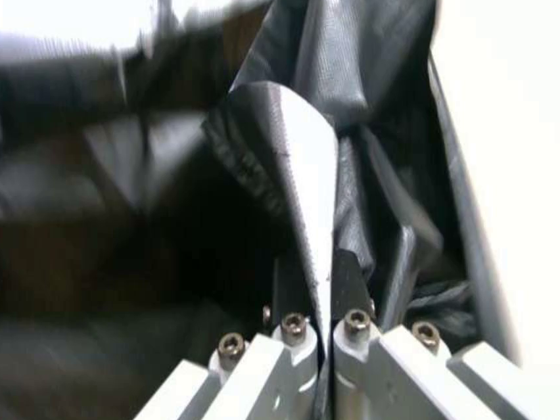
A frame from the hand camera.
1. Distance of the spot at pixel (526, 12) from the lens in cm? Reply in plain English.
By my estimate, the spot at pixel (526, 12) is 23.6 cm from the camera.
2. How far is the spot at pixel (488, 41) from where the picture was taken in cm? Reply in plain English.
The spot at pixel (488, 41) appears at a camera distance of 24.8 cm.
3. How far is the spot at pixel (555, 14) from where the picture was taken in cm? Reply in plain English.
Measured from the camera, the spot at pixel (555, 14) is 22.8 cm away.
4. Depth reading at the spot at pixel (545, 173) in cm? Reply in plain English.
Along the camera's viewing axis, the spot at pixel (545, 173) is 23.3 cm out.
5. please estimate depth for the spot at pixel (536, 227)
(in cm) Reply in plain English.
The distance between the lens and the spot at pixel (536, 227) is 23.7 cm.
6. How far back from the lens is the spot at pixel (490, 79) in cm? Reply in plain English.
The spot at pixel (490, 79) has a depth from the camera of 24.8 cm.
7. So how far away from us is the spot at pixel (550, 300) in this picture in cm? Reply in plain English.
From where the picture was taken, the spot at pixel (550, 300) is about 23.4 cm away.
